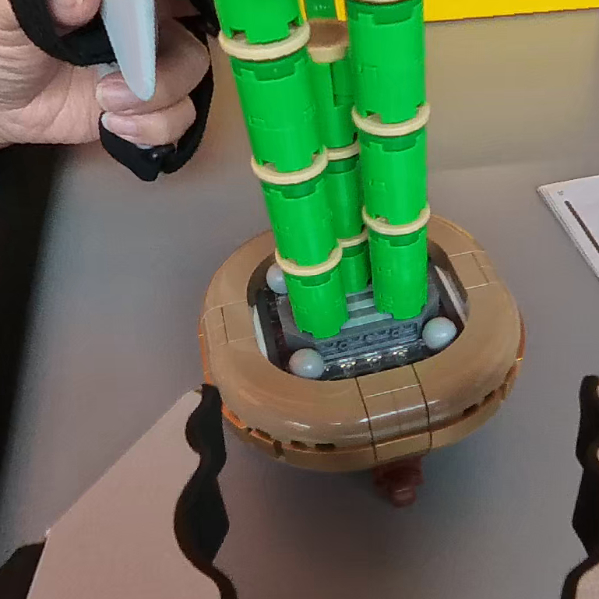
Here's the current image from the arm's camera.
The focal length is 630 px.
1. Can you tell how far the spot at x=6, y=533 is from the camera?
8.4 inches
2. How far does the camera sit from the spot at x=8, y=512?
8.7 inches
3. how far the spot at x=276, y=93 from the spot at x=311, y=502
4.9 inches
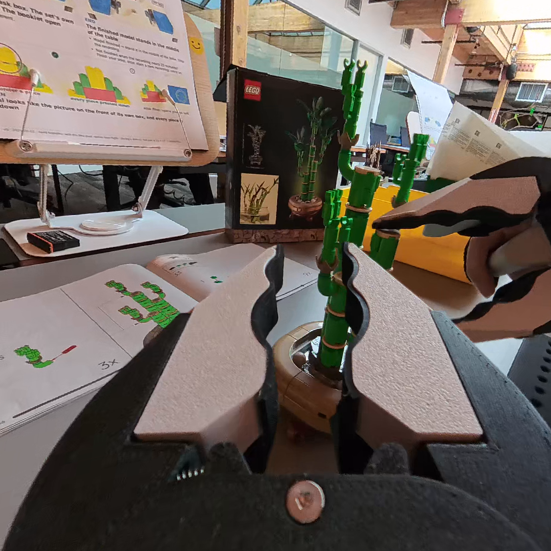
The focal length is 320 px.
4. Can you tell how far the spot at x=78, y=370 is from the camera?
11.2 inches
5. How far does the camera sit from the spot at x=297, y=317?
15.0 inches
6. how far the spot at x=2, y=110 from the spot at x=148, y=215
10.9 inches
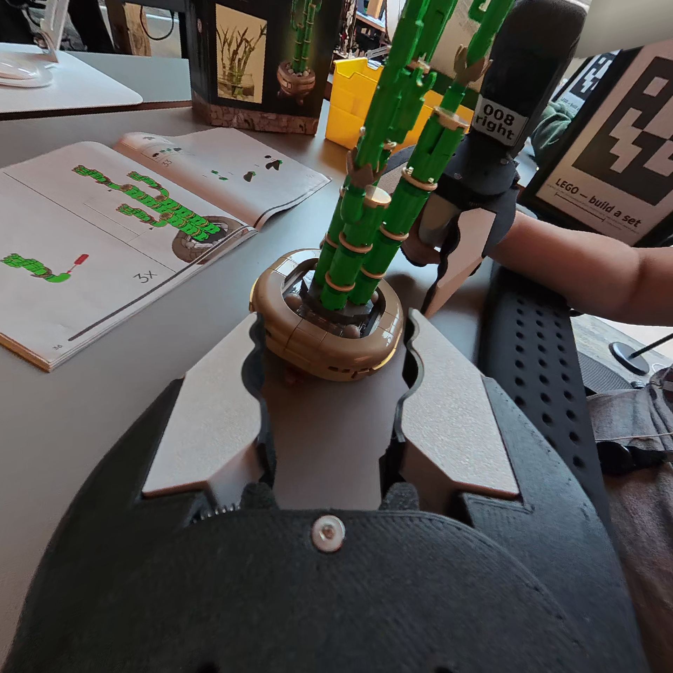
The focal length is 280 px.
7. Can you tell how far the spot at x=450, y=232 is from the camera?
8.7 inches
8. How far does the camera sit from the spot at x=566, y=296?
14.1 inches
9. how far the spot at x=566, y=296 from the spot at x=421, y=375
15.0 inches
